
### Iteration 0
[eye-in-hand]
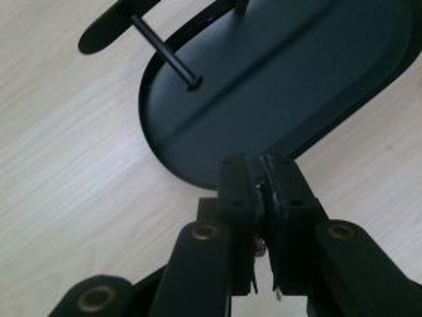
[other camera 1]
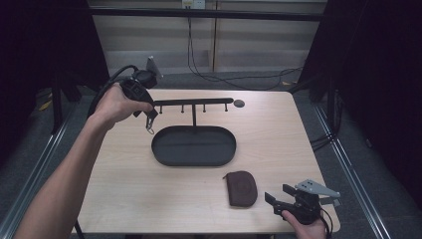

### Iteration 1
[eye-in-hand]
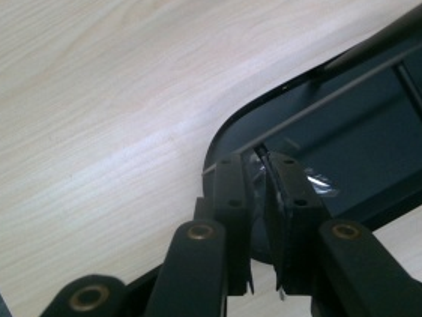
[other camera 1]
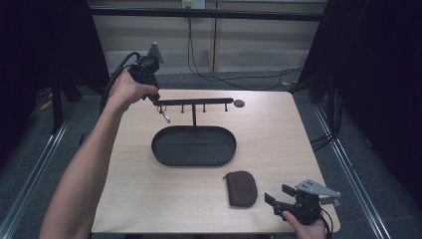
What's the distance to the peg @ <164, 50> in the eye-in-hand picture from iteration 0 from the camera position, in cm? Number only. 13.3
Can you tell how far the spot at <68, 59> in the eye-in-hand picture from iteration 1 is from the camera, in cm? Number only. 31.6
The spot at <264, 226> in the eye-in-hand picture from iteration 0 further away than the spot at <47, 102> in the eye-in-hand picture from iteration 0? No.
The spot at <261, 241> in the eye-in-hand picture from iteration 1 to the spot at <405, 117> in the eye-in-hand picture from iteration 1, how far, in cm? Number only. 18.2
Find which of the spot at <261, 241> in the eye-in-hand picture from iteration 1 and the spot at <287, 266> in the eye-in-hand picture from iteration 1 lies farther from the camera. spot at <261, 241> in the eye-in-hand picture from iteration 1
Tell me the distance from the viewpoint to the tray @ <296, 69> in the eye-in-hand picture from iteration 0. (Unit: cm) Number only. 31.3
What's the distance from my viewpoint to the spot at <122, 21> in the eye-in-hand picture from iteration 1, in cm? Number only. 31.4
